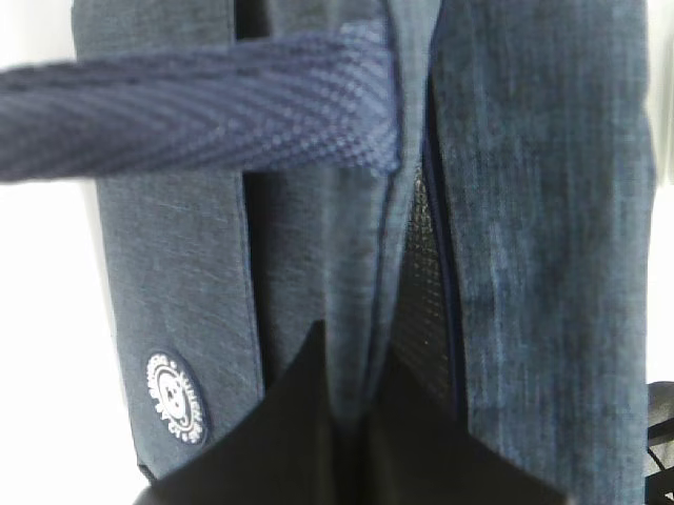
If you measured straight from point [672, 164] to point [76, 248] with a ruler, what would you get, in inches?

16.2in

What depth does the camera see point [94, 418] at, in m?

0.293m

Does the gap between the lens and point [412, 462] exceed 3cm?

Yes

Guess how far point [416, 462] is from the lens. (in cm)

6.6cm

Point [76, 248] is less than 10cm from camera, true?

No

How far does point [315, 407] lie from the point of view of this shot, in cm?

8.2cm

